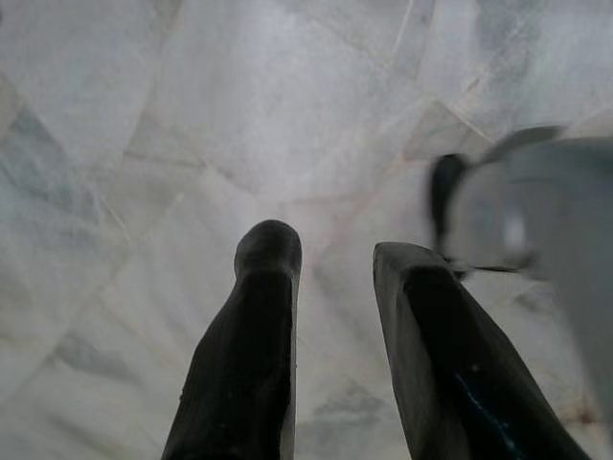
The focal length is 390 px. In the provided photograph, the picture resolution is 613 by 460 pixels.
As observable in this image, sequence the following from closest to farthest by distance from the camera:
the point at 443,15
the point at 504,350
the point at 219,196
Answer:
the point at 504,350 → the point at 443,15 → the point at 219,196

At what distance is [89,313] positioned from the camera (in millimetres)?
764

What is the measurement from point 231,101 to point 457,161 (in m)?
0.354

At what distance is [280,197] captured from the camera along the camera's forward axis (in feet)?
2.069

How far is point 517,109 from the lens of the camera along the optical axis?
0.552 metres

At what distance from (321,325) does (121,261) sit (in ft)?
1.247

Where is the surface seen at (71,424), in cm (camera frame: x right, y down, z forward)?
(-54.1, 44.4, 88.1)

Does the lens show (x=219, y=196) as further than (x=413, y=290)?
Yes

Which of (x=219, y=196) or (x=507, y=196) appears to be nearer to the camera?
(x=507, y=196)

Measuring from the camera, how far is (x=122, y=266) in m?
0.712

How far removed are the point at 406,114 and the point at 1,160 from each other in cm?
70.5

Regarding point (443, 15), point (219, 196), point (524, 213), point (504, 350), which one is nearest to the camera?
point (504, 350)

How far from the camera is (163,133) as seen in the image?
0.630 metres

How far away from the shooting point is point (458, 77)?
552 millimetres

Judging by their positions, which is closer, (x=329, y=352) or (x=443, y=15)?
(x=443, y=15)

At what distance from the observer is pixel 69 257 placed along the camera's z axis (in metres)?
0.727

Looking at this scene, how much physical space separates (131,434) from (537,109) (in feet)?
3.286

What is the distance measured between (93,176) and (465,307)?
72.9 centimetres

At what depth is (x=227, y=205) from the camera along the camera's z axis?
2.113 feet

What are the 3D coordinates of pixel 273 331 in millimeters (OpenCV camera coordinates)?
(-6, 16, 62)

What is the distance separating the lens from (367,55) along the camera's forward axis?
56.2 centimetres

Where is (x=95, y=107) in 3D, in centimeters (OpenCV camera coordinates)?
(-35.1, -20.0, 63.7)

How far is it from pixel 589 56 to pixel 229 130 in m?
0.520
